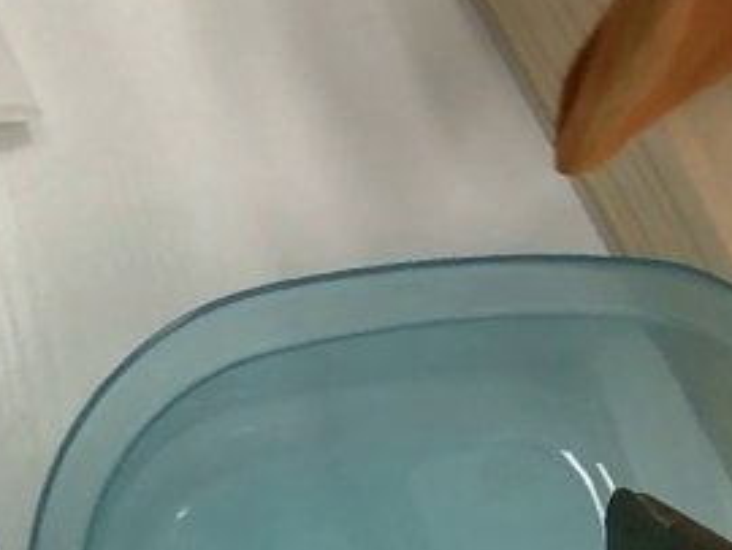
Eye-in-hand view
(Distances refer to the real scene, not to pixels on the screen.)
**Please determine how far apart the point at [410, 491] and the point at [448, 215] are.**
10.4 cm.

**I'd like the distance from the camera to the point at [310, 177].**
37.4 cm.

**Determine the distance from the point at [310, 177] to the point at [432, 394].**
8.8 cm.

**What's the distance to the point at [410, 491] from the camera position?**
35.5 cm.

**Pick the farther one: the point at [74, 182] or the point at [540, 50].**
The point at [540, 50].

